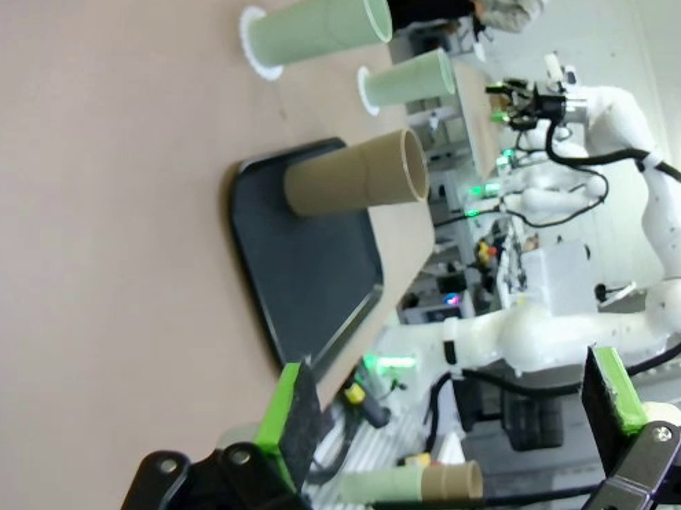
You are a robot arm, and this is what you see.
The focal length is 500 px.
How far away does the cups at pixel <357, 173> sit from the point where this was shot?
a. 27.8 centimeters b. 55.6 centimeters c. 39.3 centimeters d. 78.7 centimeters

b.

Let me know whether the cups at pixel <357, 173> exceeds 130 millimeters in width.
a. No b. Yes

a.

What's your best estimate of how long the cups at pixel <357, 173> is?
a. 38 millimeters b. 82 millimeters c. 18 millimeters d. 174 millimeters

d.

